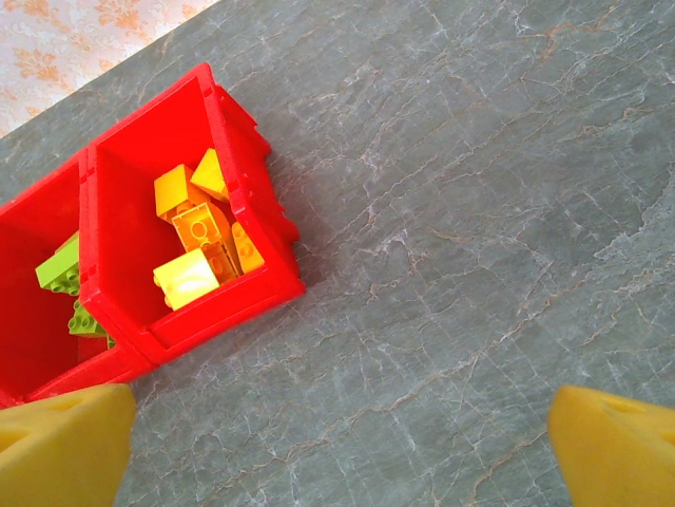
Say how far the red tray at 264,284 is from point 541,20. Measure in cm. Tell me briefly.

Estimated: 26.4 cm.

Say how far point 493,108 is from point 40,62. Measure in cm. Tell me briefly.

Estimated: 57.6 cm.

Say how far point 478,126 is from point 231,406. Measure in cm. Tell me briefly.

Estimated: 25.4 cm.

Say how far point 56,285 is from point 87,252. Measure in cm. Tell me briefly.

Estimated: 7.2 cm.

